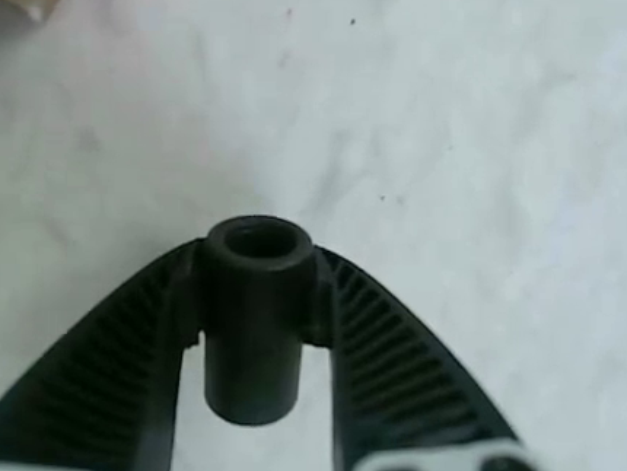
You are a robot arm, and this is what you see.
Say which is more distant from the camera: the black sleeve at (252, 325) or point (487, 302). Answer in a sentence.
From the camera's viewpoint, the farther of the black sleeve at (252, 325) and point (487, 302) is point (487, 302).
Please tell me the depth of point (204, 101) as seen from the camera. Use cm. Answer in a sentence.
The range from the camera to point (204, 101) is 15.1 centimeters.
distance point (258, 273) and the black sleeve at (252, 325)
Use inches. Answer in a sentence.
The 3D distance between point (258, 273) and the black sleeve at (252, 325) comes to 0.4 inches.
